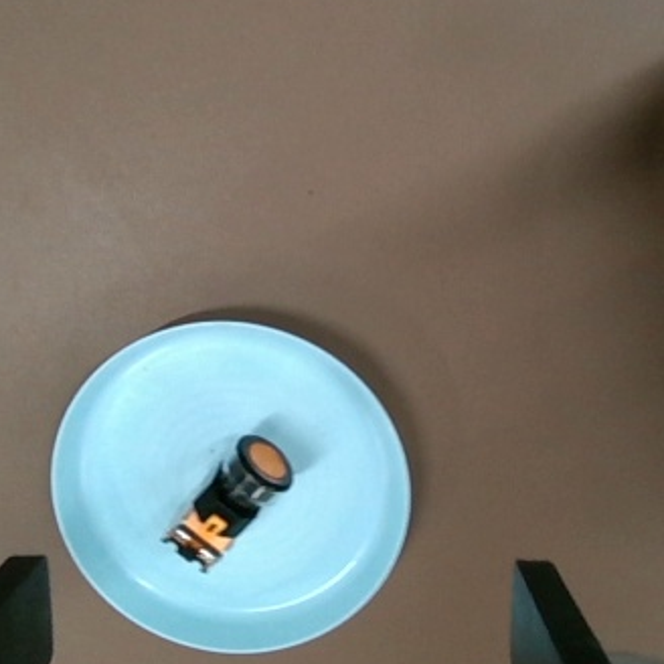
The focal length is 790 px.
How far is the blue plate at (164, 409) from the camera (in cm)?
41.1
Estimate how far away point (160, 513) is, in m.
0.424
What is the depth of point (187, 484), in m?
0.419
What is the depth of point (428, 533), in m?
0.424
